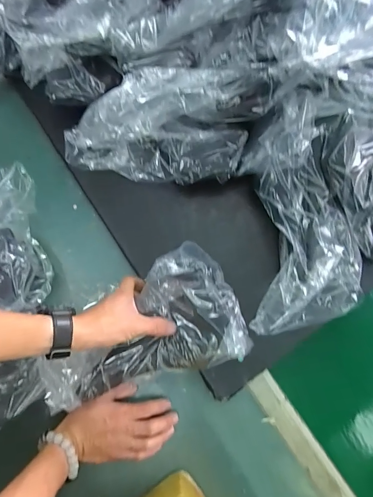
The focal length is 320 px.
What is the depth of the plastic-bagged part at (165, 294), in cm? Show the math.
Endpoints: (37, 362), (238, 303)
True span ≈ 29.3 cm
Span in pixels = √((238 − 37)² + (362 − 303)²) = 209 px
Distance = focal length × true span / span in pixels = 320 × 29.3 / 209 = 44.9 cm
